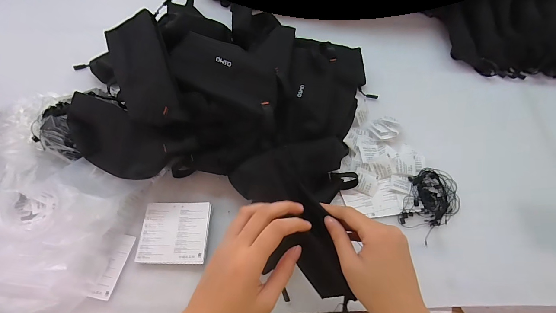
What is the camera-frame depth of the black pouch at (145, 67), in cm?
41.2
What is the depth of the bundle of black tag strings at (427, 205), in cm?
46.3
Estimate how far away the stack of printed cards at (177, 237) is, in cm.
42.0
